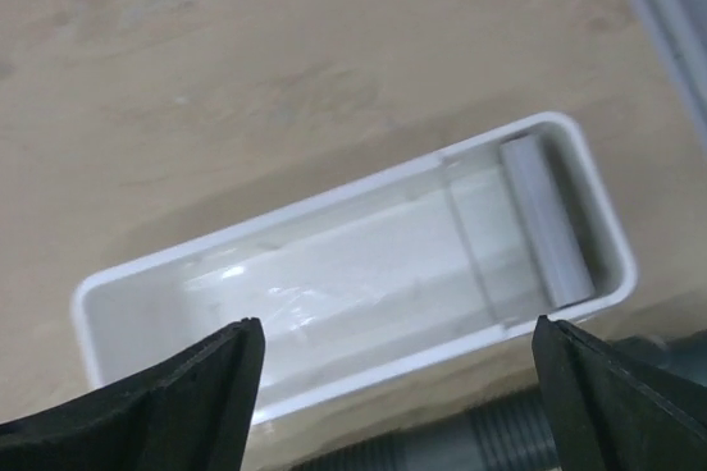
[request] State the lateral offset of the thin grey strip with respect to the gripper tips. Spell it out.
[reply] Right by seventy-two millimetres.
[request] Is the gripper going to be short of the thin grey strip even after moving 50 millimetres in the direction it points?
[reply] Yes.
